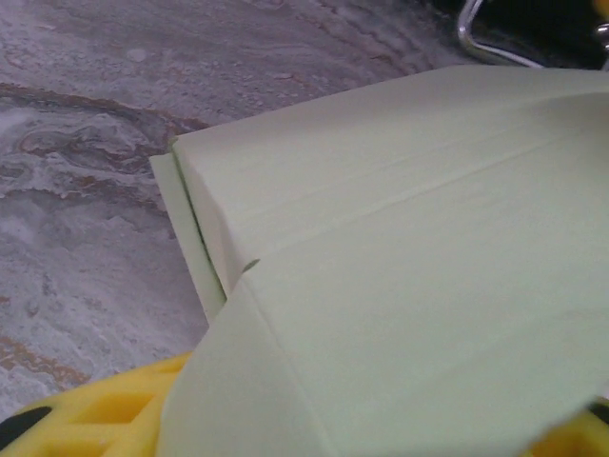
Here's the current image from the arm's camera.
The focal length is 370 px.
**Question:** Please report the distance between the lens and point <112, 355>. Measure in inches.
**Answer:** 6.0 in, roughly.

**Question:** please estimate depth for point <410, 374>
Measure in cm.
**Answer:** 5.9 cm, roughly.

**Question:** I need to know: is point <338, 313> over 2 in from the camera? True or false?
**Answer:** True

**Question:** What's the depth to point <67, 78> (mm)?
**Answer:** It's roughly 201 mm from the lens.

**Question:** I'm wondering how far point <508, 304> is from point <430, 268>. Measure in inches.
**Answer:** Close to 0.6 in.

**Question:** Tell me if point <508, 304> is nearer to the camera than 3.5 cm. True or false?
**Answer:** False

